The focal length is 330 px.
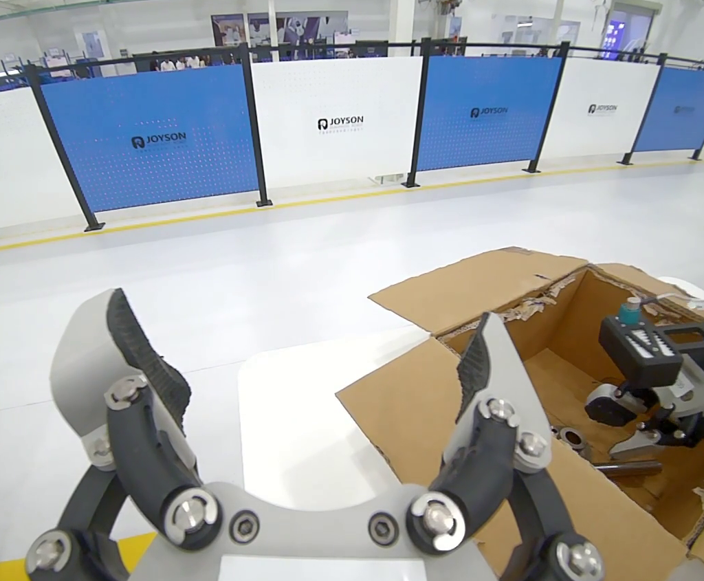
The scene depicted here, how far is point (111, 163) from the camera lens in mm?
2246

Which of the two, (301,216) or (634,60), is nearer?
(301,216)

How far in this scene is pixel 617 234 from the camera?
2.563m

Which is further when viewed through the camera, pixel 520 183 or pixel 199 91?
pixel 520 183

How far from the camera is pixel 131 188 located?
7.792ft

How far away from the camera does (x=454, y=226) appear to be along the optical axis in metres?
2.579

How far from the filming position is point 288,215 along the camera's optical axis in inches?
105.01

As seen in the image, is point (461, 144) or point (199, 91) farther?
point (461, 144)

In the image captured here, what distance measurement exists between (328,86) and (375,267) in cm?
151.9

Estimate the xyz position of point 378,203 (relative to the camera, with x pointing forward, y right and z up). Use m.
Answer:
(2.928, 0.227, 0.758)

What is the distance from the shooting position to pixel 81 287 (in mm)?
1705

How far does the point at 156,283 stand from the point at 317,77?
1.911 metres

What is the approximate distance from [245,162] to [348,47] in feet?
3.828

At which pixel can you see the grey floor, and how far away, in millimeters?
(89, 259), 1979 millimeters

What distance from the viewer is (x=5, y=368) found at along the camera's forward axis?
119.1cm

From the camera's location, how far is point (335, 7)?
7489 mm

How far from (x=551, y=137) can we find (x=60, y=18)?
8.820 metres

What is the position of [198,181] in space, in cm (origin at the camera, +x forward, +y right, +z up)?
(253.9, -123.9, 89.0)
